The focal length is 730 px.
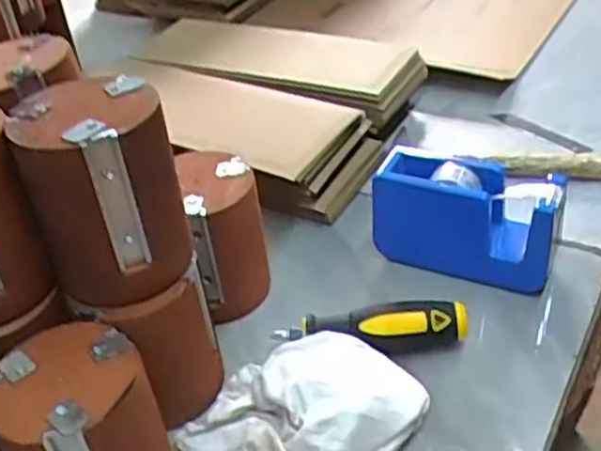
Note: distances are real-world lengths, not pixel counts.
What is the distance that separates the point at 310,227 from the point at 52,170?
0.886 ft

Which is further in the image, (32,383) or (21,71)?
(21,71)

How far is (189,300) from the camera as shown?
419 mm

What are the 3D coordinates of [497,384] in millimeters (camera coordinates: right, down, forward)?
(125, 101, 463)

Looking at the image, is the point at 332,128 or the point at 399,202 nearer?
the point at 399,202

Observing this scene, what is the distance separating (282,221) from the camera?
0.608 meters

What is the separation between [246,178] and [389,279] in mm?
136

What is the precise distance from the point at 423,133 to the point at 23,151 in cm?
45.0

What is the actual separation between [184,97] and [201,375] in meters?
0.324

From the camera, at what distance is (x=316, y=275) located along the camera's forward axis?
55.2 centimetres

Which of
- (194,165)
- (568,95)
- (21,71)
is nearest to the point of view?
(21,71)

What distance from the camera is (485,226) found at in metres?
0.512

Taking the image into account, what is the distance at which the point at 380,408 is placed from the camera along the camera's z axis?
1.342 feet

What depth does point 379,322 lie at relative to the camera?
18.58 inches

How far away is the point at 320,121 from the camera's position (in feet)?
2.088

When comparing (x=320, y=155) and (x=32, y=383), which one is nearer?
(x=32, y=383)

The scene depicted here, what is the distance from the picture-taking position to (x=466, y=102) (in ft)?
2.289

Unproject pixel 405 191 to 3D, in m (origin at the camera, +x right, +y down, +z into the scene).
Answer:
(0.074, -0.024, 0.513)

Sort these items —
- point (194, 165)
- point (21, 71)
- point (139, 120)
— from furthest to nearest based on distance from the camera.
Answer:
point (194, 165) → point (21, 71) → point (139, 120)

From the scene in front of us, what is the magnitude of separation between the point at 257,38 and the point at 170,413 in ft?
1.455

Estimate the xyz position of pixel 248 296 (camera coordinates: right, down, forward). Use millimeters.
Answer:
(-37, 51, 522)

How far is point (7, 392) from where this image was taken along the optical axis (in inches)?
14.28

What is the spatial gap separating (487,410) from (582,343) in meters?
0.090
